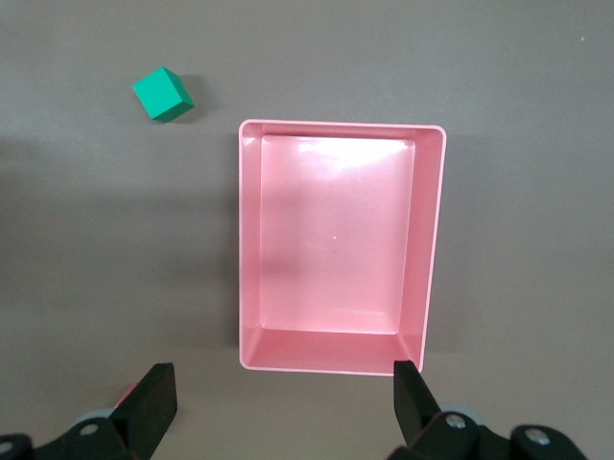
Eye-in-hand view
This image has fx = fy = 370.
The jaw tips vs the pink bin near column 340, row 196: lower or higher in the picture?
lower

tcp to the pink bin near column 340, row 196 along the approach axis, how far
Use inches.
15.2

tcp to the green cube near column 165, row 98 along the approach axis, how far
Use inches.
13.0

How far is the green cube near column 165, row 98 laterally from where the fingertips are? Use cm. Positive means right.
-16.9

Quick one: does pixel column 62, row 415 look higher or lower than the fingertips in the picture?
lower

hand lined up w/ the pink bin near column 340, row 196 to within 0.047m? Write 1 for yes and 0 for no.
0

